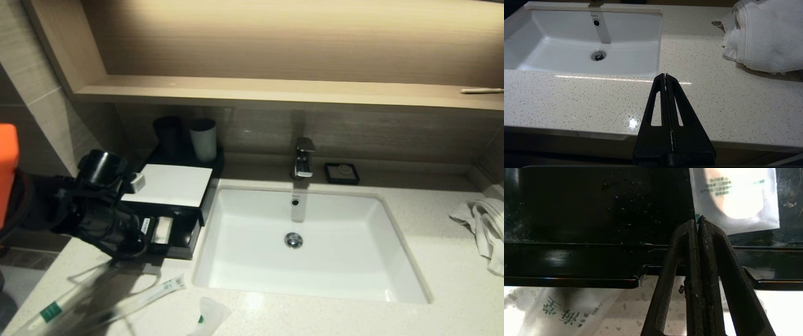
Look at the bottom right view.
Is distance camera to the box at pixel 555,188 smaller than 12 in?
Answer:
yes
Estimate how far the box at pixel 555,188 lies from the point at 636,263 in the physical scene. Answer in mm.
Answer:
I'd say 56 mm.
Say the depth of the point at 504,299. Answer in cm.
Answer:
Maybe 18.8 cm.
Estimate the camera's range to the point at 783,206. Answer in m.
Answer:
Somewhere near 0.155 m.
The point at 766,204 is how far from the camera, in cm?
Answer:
Roughly 15.3 cm.
